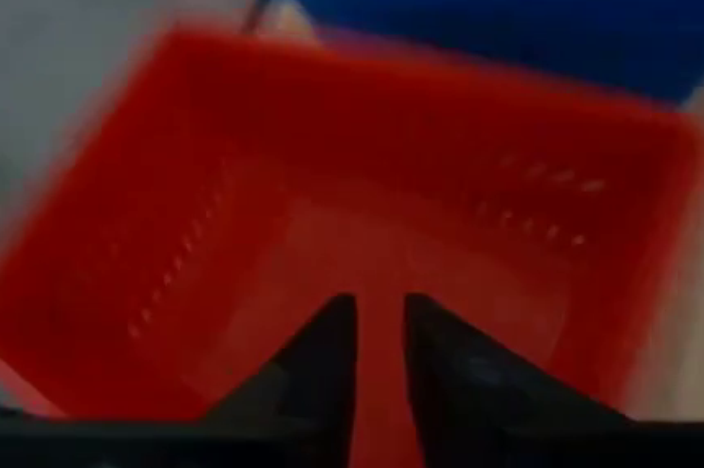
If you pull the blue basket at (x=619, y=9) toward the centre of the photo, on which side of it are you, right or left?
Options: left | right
left
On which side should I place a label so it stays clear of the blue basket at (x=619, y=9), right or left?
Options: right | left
left
